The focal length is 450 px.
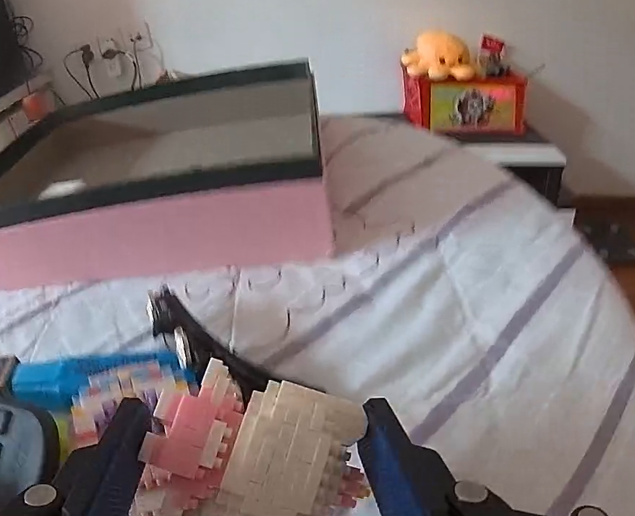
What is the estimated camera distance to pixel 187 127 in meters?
0.424

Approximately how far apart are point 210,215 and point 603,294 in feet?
0.684

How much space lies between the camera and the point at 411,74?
110.6 cm

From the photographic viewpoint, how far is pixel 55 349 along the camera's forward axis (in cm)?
19.8

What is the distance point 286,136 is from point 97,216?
20.3cm

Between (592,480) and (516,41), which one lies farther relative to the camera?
(516,41)

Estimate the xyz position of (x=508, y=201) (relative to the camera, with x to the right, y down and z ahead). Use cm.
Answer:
(12.5, -3.8, 27.0)

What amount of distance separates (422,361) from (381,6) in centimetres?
126.5

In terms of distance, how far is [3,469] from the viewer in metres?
0.111

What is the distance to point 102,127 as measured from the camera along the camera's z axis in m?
0.417

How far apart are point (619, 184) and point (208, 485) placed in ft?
6.294

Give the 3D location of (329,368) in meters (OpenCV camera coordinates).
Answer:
(0.005, 0.045, 0.177)

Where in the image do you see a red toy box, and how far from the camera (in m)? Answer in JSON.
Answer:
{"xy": [466, 102], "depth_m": 1.121}

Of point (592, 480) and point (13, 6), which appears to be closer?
point (592, 480)

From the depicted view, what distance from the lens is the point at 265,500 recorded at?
0.087 meters

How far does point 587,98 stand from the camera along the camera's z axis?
51.19 inches

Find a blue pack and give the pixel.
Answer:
(101, 370)

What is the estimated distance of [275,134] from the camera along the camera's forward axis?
387 millimetres

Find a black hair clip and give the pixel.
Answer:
[199, 348]

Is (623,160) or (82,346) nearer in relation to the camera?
(82,346)
